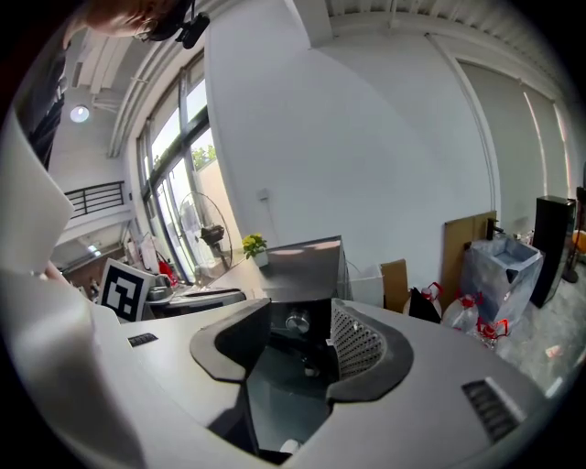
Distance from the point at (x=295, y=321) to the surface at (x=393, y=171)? About 1.026 metres, straight-line.
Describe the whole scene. A fisheye view shows a bright indoor room with white walls, tall windows on the left and a ceiling with exposed beams. A grey gripper-like device fills the foreground, with a black-and-white square marker to its left and a fan and potted plant beyond it. On the right, cardboard, a plastic-lined bin, bags and a tall black object stand on the floor.
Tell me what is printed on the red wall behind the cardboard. The wall is white, and nothing is visibly printed on it.
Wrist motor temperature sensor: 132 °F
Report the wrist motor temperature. 132 °F
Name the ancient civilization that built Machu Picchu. The Inca.
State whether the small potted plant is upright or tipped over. Upright.
